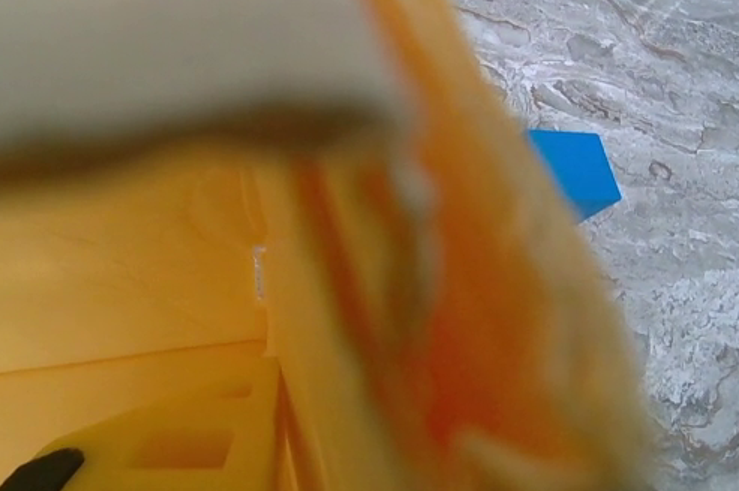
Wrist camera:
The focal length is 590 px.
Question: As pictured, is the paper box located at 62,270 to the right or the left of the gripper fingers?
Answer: left

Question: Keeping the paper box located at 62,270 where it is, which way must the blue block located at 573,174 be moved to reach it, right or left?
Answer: left

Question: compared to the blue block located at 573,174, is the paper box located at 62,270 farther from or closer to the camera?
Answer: closer

